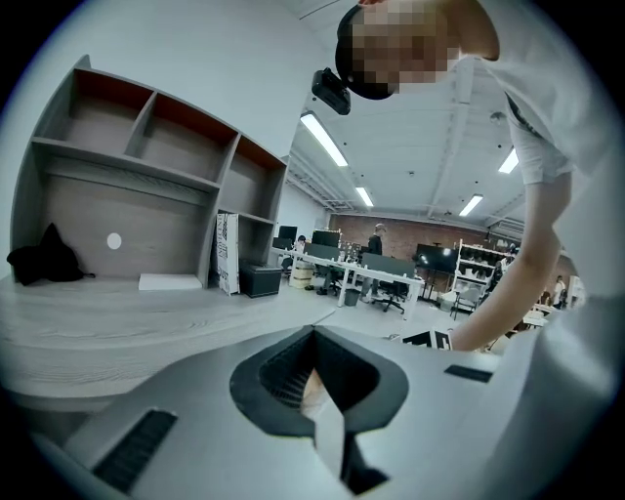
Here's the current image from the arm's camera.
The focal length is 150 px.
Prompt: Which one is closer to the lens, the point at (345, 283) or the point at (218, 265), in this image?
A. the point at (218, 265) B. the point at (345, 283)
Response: A

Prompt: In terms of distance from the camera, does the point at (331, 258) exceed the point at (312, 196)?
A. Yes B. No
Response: B

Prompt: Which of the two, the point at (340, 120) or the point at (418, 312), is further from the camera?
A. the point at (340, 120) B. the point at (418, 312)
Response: B

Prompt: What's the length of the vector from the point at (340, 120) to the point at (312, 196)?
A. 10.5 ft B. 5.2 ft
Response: A

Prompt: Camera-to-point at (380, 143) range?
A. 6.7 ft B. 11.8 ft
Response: A

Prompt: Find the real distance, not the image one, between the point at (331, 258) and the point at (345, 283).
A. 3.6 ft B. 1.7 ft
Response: B

